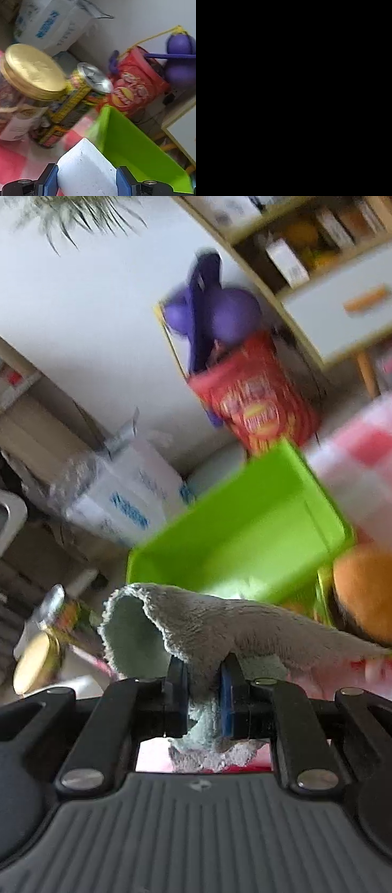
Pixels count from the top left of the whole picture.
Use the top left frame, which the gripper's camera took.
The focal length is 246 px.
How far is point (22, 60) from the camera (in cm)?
26.4
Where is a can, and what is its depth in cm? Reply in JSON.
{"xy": [77, 104], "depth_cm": 30.7}
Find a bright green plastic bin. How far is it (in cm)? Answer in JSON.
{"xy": [139, 153], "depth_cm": 47.8}
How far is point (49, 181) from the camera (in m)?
0.116
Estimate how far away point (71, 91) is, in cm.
30.4
